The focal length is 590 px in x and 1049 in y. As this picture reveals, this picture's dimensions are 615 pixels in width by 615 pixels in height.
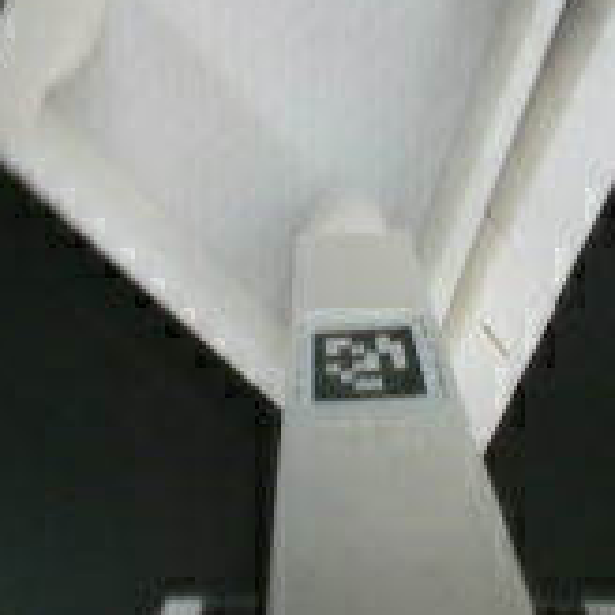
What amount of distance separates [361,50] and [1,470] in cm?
14.6

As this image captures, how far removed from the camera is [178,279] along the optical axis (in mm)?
176

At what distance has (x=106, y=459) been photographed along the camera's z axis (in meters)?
0.212

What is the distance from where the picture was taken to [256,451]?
213 millimetres

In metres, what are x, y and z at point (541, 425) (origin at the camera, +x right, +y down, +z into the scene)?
(0.086, 0.024, 0.211)

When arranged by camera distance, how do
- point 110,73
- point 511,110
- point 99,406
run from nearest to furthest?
point 511,110 < point 110,73 < point 99,406

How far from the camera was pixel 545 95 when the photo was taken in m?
0.176

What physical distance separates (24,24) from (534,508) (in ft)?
0.603

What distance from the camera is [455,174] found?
0.605ft

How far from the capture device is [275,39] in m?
0.187

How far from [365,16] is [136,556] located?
133mm

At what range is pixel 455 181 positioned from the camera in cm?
18.3

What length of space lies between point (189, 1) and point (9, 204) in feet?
0.225

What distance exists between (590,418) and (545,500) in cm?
2.4

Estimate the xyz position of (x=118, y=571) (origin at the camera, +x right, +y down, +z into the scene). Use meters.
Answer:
(-0.068, 0.054, 0.219)

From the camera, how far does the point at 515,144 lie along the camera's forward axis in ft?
0.593

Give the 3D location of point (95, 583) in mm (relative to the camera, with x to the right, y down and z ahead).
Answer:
(-76, 56, 220)

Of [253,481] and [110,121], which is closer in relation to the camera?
[110,121]

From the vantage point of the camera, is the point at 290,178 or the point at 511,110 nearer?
the point at 511,110

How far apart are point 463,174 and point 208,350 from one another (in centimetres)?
9.2

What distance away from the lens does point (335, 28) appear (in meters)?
0.186

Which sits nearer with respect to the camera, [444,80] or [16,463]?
[444,80]

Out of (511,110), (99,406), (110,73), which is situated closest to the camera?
(511,110)
